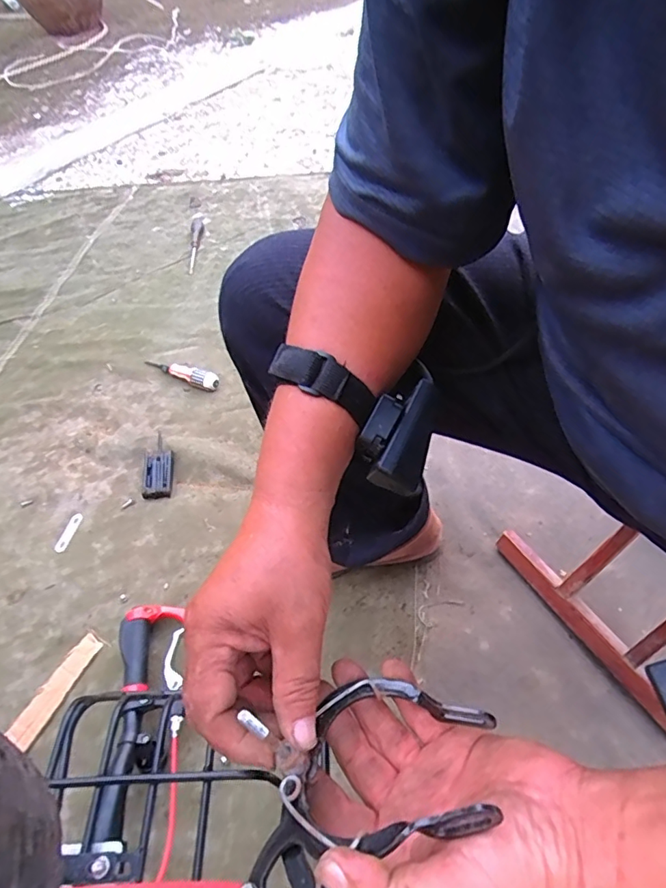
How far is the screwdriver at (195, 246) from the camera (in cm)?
135.7
